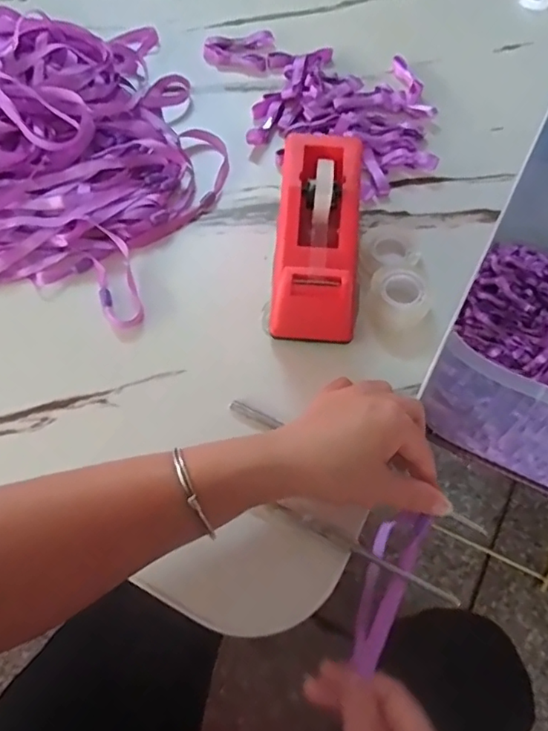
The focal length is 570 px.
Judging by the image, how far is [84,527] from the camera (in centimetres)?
26.7

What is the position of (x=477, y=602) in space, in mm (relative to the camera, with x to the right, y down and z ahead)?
(370, 431, 1033)

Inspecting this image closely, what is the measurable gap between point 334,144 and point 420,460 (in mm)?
246

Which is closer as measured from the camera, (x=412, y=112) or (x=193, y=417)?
(x=193, y=417)

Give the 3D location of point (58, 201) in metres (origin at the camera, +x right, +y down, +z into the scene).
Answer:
(-0.175, -0.133, 0.459)

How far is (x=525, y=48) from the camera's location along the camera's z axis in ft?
1.99

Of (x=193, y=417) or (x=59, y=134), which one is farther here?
(x=59, y=134)

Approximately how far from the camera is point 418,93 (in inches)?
21.78

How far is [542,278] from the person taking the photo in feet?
2.98

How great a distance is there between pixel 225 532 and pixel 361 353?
6.40 inches

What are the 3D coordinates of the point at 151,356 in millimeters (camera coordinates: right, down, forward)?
(-90, -7, 417)

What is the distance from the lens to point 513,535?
1.08 m

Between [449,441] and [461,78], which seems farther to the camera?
[449,441]

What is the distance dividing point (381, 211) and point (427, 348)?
0.14 metres

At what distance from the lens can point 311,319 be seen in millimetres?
398

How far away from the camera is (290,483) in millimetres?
310

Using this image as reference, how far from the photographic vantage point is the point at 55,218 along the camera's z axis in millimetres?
455

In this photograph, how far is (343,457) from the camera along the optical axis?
1.028 feet

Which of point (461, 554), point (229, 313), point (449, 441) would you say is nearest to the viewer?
point (229, 313)

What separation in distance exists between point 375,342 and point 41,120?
352 mm

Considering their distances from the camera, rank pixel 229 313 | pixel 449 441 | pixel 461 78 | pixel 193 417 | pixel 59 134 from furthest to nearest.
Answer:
pixel 449 441 > pixel 461 78 > pixel 59 134 > pixel 229 313 > pixel 193 417

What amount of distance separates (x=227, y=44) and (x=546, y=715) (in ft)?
3.62

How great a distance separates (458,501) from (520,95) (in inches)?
30.87
